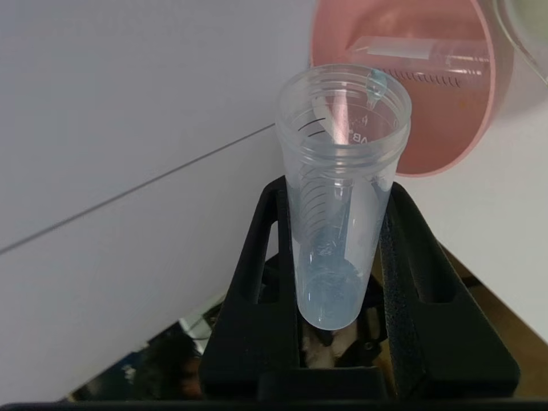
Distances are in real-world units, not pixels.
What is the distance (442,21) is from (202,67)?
193 mm

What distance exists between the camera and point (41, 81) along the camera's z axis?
0.812 feet

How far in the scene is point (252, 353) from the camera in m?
0.07

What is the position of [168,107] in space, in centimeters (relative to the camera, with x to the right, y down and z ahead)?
(-9.0, -8.5, 32.5)

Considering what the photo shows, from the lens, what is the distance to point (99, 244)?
38.3cm

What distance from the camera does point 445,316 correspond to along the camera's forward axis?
7.1 cm

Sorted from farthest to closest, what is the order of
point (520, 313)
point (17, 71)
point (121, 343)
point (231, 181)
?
point (121, 343) → point (231, 181) → point (520, 313) → point (17, 71)

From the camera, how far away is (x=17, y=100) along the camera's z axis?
24.7 centimetres

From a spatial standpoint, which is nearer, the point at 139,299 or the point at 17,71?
the point at 17,71

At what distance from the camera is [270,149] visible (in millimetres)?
474

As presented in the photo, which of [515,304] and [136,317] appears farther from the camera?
[136,317]

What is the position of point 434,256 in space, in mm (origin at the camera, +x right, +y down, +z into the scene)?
(40, 13, 88)

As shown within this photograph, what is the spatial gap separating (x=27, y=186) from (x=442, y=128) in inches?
12.61

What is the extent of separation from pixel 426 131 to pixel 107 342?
0.46 metres

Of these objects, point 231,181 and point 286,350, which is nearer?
point 286,350

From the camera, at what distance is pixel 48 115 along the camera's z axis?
0.873 ft

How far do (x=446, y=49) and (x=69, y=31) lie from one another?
0.808 feet

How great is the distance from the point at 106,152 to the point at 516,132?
0.33 m

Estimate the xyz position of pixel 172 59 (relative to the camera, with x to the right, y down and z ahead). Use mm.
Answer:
(-79, -114, 293)

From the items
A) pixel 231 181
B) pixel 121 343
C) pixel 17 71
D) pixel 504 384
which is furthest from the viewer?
pixel 121 343

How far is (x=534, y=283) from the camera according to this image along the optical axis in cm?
30.8

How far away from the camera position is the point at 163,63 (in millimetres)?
292

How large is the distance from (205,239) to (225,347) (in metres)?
0.44
